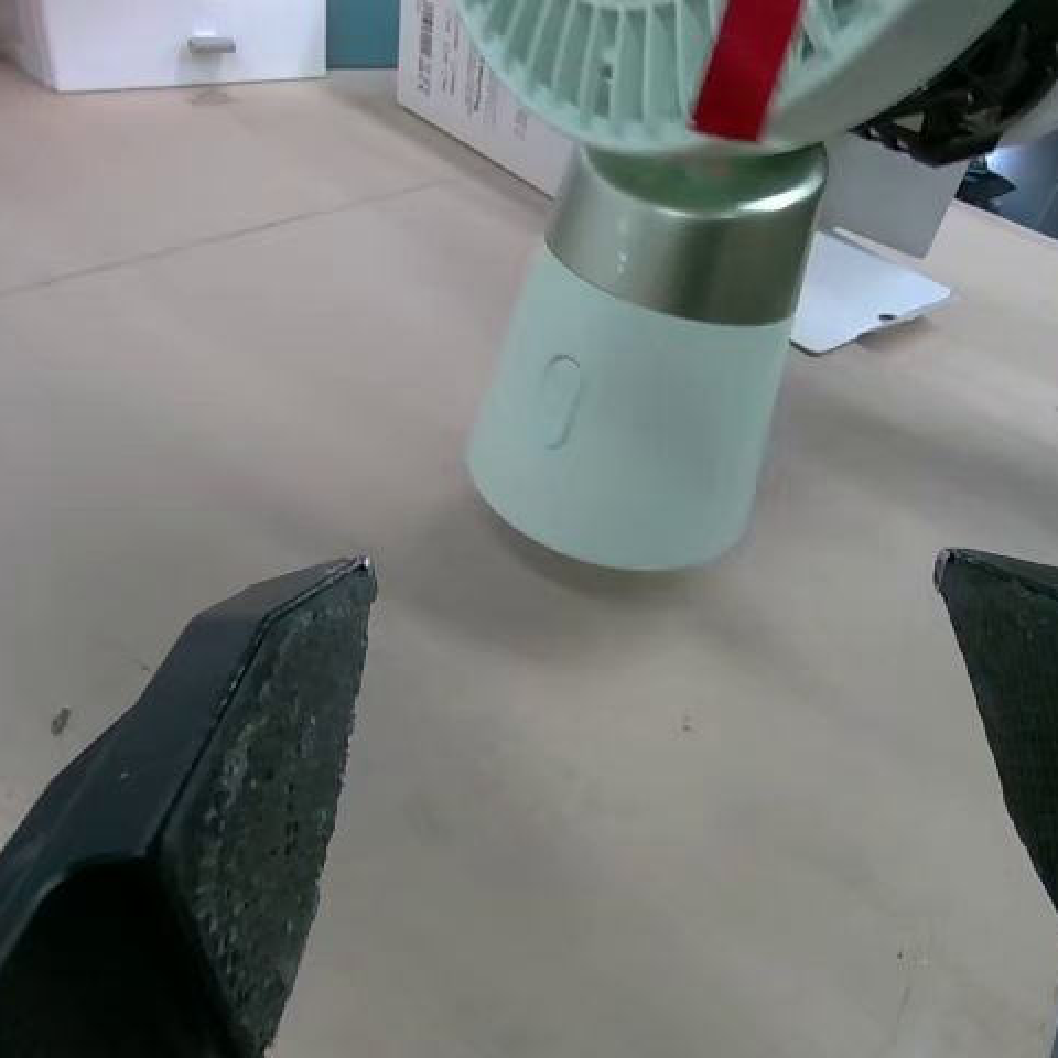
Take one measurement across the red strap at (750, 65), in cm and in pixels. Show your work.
Real size ≈ 1.2 cm
Edge pixels: (713, 54), (776, 74)
Size in the image = √((776 - 713)² + (74 - 54)²) = 66 px
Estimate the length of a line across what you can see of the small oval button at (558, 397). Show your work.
Real size ≈ 2.3 cm
Edge pixels: (549, 445), (566, 357)
Size in the image = √((566 - 549)² + (445 - 357)²) = 90 px
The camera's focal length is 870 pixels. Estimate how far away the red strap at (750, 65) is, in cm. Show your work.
Distance from the camera = focal length × real size / size in the image = 870 × 1.2 / 66 = 15.8 cm
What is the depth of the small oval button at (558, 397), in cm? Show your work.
Distance from the camera = focal length × real size / size in the image = 870 × 2.3 / 90 = 22.2 cm
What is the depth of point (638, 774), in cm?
21.0
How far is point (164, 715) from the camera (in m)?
0.063
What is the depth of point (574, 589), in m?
0.254
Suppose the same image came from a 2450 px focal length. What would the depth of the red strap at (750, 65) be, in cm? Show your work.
Distance from the camera = focal length × real size / size in the image = 2450 × 1.2 / 66 = 44.5 cm
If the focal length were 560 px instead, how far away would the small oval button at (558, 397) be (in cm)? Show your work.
Distance from the camera = focal length × real size / size in the image = 560 × 2.3 / 90 = 14.3 cm
